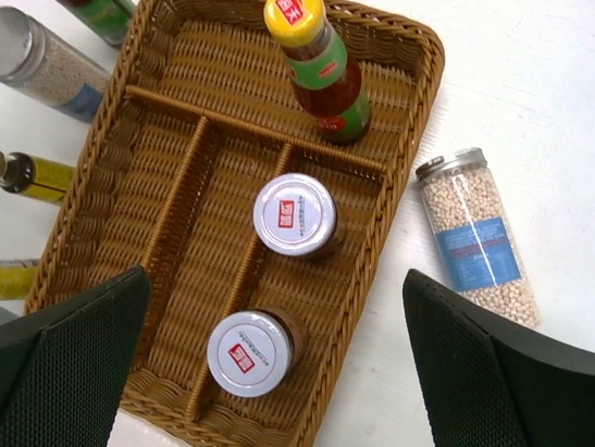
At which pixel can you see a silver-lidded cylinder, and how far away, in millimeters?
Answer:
x=478, y=234, 331 mm
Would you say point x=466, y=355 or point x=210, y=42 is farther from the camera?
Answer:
point x=210, y=42
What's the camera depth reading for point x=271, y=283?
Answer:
414 mm
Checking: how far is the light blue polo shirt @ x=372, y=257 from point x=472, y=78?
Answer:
no light blue polo shirt in view
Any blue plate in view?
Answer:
no
